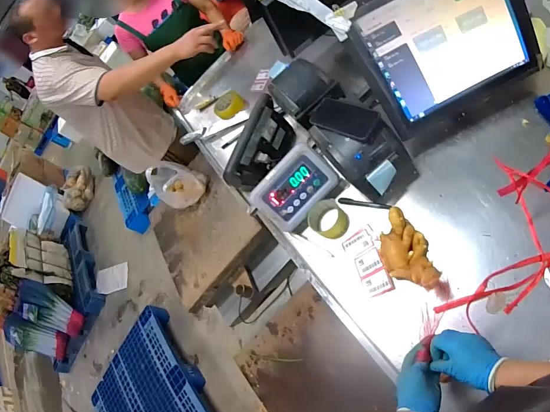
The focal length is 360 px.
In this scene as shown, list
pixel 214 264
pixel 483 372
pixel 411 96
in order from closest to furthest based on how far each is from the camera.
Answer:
pixel 483 372 → pixel 411 96 → pixel 214 264

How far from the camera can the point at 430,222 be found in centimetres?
75.4

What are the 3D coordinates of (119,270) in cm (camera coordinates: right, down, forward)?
(-134.0, 49.9, 285.0)

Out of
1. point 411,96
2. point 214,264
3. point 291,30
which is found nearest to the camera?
point 411,96

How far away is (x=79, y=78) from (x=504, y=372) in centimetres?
136.9

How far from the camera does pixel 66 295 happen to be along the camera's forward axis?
285.6 cm

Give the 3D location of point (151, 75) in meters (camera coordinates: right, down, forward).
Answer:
(-0.422, -0.429, 1.101)

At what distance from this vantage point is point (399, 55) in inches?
26.75

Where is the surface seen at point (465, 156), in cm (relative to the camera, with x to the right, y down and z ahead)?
(43.6, -12.5, 75.8)

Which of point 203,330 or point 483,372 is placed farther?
point 203,330

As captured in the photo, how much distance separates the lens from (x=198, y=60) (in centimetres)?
144.6

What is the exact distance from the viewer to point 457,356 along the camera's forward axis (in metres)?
0.46

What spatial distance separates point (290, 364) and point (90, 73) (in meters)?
1.14

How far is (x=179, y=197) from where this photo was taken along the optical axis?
1.47 metres

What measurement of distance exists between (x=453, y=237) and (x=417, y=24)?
1.527ft

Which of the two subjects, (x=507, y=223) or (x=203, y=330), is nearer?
(x=507, y=223)

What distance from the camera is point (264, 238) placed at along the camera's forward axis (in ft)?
4.41

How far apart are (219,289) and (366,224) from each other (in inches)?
29.87

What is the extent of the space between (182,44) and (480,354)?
1.11 metres

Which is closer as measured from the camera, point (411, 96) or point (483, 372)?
point (483, 372)

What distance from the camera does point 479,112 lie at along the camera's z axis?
771 millimetres

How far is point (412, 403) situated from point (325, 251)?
467 millimetres

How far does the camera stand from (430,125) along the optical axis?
0.84 m
